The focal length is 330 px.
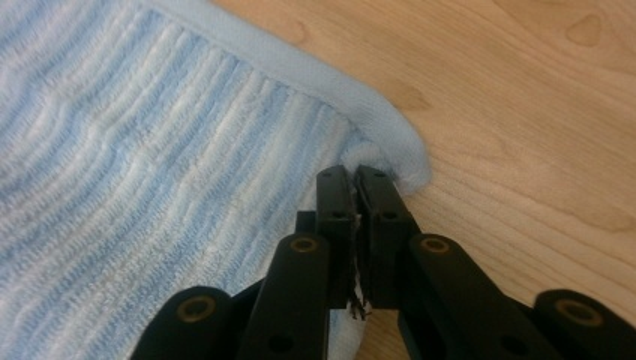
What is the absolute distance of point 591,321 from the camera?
54 millimetres

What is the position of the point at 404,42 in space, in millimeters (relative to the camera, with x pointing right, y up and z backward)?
(33, 52, -123)

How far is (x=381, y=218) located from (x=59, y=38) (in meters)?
0.13

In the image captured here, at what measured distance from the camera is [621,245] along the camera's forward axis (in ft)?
0.38

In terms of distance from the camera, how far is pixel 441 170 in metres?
0.12

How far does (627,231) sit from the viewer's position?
0.12m

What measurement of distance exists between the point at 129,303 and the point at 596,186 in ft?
0.55

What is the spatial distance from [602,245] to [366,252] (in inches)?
3.74

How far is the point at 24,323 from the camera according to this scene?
0.348ft

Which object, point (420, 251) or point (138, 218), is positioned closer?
point (420, 251)

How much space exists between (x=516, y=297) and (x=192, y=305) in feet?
0.35

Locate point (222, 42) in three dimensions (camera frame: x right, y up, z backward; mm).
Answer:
(-35, 51, -120)

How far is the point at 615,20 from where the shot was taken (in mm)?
126

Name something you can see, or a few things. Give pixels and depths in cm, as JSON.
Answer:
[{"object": "towel", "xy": [150, 150], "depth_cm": 11.5}]

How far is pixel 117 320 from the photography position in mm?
107

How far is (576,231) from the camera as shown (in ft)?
0.38

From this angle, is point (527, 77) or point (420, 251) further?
point (527, 77)
